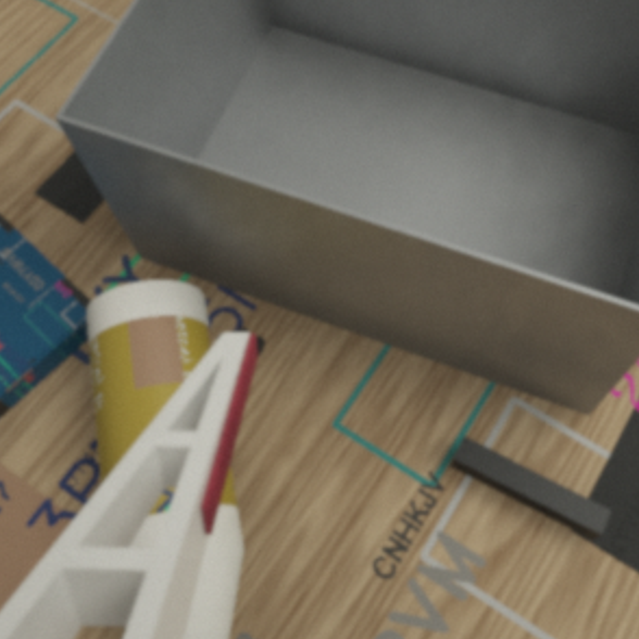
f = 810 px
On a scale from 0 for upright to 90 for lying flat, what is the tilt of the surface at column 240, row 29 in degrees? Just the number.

0

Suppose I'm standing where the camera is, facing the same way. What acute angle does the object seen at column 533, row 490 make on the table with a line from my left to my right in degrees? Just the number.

29

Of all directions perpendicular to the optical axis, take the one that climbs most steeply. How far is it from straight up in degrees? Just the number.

68

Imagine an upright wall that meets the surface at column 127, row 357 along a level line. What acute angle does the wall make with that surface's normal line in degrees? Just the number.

12

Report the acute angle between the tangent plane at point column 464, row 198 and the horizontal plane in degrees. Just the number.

0

